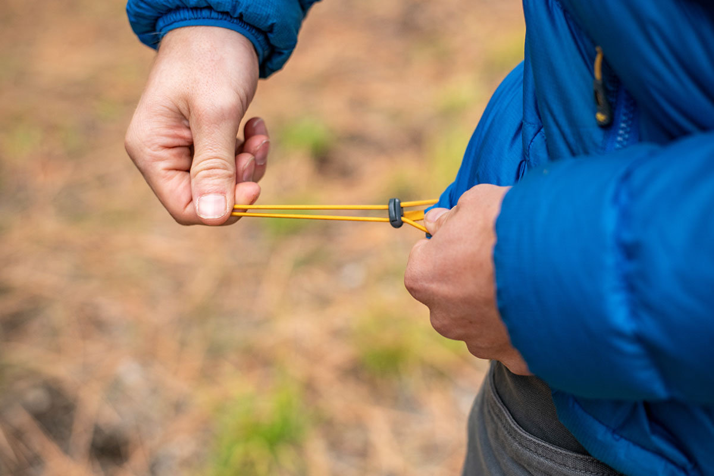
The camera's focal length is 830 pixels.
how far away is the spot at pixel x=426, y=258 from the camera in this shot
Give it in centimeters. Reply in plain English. The spot at pixel x=426, y=258 appears at a camera distance of 35.6 centimeters.
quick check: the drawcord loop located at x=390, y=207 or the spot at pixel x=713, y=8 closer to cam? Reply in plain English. Depth-wise, of the drawcord loop located at x=390, y=207 and the spot at pixel x=713, y=8, the nearer is the spot at pixel x=713, y=8.
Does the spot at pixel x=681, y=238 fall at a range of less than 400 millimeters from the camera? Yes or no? Yes
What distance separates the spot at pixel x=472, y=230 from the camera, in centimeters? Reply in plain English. The spot at pixel x=472, y=230 sits 34.0 centimeters from the camera.
